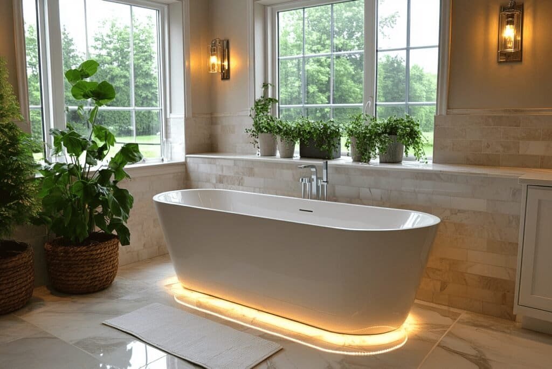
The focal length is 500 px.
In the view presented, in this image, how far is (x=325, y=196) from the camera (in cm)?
373

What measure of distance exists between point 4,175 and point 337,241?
2082 millimetres

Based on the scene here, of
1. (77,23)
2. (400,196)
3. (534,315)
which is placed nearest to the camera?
(534,315)

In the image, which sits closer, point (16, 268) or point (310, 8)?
point (16, 268)

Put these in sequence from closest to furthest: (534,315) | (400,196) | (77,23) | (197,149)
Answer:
1. (534,315)
2. (400,196)
3. (77,23)
4. (197,149)

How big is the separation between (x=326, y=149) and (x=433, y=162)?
0.85 metres

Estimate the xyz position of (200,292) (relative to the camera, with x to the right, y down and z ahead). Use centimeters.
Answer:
(-55, 78, 362)

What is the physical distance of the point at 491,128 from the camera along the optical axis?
3459mm

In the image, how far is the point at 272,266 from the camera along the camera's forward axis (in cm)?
308

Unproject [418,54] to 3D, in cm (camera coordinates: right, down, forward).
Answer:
(110, -101, 387)

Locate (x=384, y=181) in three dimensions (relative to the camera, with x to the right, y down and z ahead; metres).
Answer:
(0.77, -0.02, 3.54)

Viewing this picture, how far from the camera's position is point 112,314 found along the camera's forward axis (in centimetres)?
327

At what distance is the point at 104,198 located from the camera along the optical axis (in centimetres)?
350

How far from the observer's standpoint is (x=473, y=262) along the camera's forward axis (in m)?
3.21

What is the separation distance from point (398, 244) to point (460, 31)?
1746mm

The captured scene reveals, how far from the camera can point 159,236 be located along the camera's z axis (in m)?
4.64

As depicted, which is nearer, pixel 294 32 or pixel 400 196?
pixel 400 196

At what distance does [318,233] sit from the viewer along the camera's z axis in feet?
9.27

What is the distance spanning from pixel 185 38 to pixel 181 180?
4.44ft

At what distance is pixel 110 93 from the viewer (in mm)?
3588

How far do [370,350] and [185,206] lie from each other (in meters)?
1.56

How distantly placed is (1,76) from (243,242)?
6.06 ft
